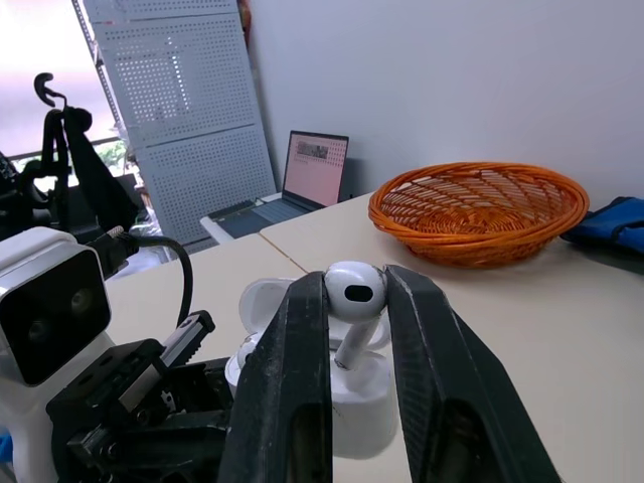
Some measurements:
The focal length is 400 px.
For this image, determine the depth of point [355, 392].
4.4 inches

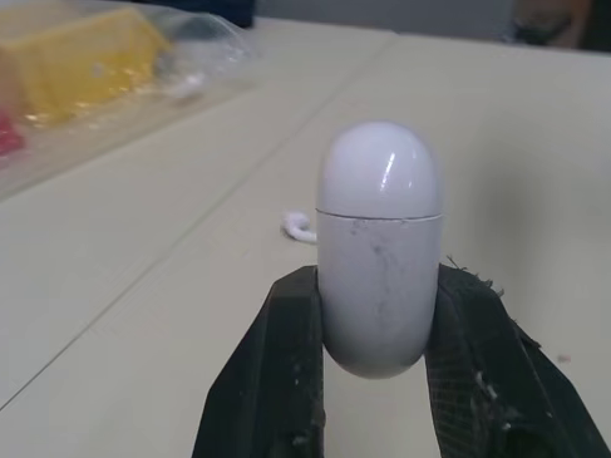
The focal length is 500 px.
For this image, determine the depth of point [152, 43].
20.7 inches

